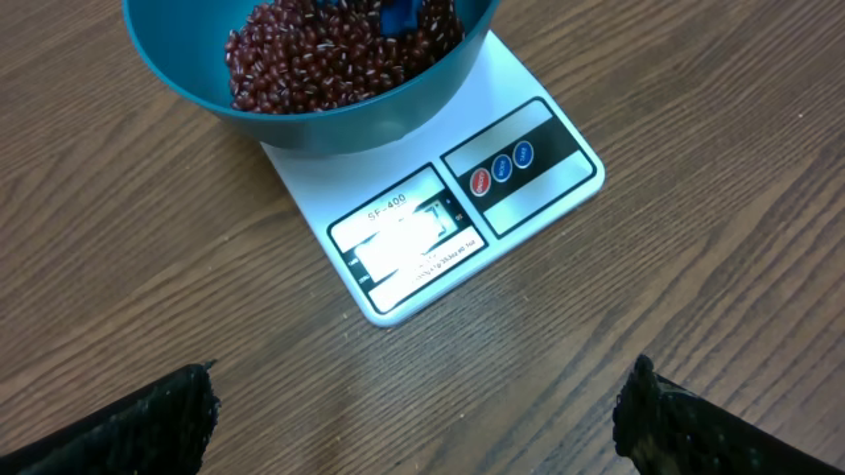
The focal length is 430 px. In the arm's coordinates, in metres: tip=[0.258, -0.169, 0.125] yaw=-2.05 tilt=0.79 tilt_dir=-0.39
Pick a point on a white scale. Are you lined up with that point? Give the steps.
White scale: at (424, 205)
Going straight down, the gripper lands at: (443, 388)
Offset right in the picture ~ -0.009 m
Offset up in the picture ~ 0.093 m
Picture right, in the arm's axes = (cos(yaw), sin(yaw)) = (cos(-2.05), sin(-2.05)) = (-0.461, -0.887)
Picture up, in the arm's axes = (-sin(yaw), cos(yaw)) = (0.887, -0.461)
Move = offset right * picture right + offset up * picture up = -0.009 * (-0.461, -0.887) + 0.093 * (0.887, -0.461) = (0.087, -0.035) m
New position = tip + move = (0.258, -0.169) + (0.087, -0.035) = (0.345, -0.204) m
Distance to move = sqrt(0.087**2 + (-0.035)**2) = 0.094 m
Lined up (within 0.02 m)? 0.094 >= 0.02, so no
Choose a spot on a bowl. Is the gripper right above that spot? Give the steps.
Bowl: at (180, 28)
Going straight down, the gripper lands at: (443, 388)
Offset right in the picture ~ -0.122 m
Offset up in the picture ~ 0.161 m
Picture right, in the arm's axes = (cos(yaw), sin(yaw)) = (cos(-2.05), sin(-2.05)) = (-0.461, -0.887)
Picture up, in the arm's axes = (-sin(yaw), cos(yaw)) = (0.887, -0.461)
Move = offset right * picture right + offset up * picture up = -0.122 * (-0.461, -0.887) + 0.161 * (0.887, -0.461) = (0.199, 0.034) m
New position = tip + move = (0.258, -0.169) + (0.199, 0.034) = (0.457, -0.135) m
Distance to move = sqrt(0.199**2 + 0.034**2) = 0.202 m
Lined up (within 0.02 m)? 0.202 >= 0.02, so no
